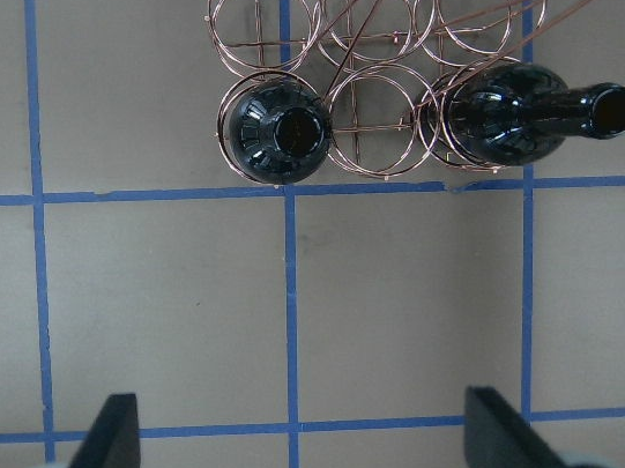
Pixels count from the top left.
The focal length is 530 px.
**Question:** how far do I still have to push forward to be even with the bottle at (280, 120)
**Answer:** 11.4cm.

**Question:** What horizontal-and-vertical displacement aligns the gripper with the bottle at (280, 120)?
**Answer:** Left: 0.1cm and up: 9.0cm.

